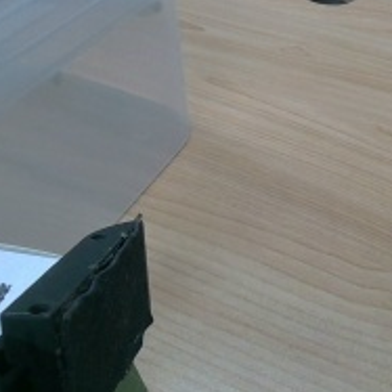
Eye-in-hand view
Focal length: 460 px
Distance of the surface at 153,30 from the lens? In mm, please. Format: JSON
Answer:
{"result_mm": 211}
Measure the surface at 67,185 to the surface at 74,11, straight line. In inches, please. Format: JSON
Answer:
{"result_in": 2.6}
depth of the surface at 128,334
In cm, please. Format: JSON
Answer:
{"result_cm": 8.7}
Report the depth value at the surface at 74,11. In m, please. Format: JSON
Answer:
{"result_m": 0.164}
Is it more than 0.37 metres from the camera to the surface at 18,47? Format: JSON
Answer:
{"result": false}
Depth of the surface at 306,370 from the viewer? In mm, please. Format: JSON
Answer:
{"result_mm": 170}
